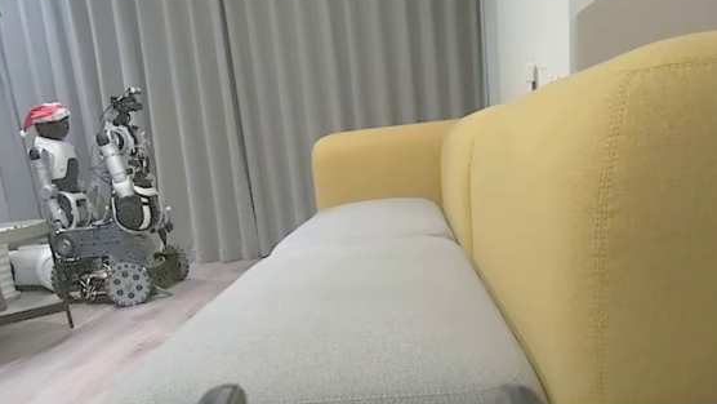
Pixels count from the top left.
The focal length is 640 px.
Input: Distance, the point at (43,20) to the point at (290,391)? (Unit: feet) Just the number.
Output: 12.8
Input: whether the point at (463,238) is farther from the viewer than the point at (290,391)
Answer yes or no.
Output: Yes.
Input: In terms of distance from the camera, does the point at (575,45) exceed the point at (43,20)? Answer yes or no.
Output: No.
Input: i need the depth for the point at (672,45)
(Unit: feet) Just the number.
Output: 2.2
